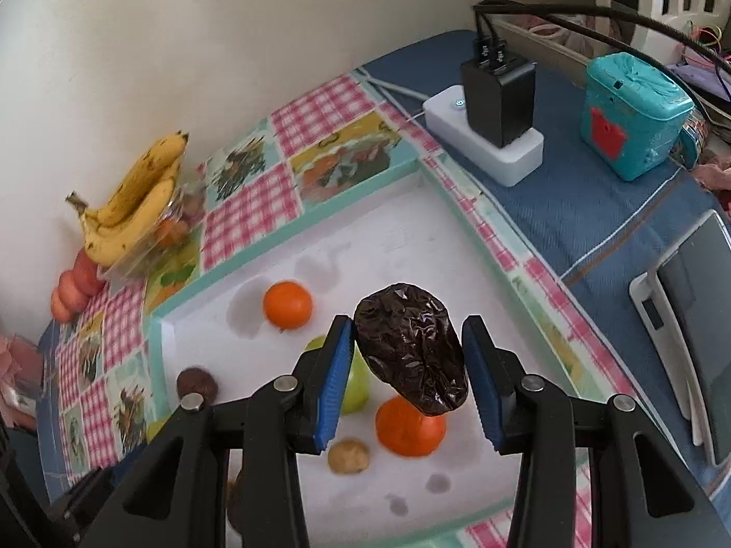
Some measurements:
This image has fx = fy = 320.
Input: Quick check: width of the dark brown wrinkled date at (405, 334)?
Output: 34 millimetres
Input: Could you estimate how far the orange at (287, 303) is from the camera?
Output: 198 millimetres
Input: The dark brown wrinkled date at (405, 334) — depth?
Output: 106 millimetres
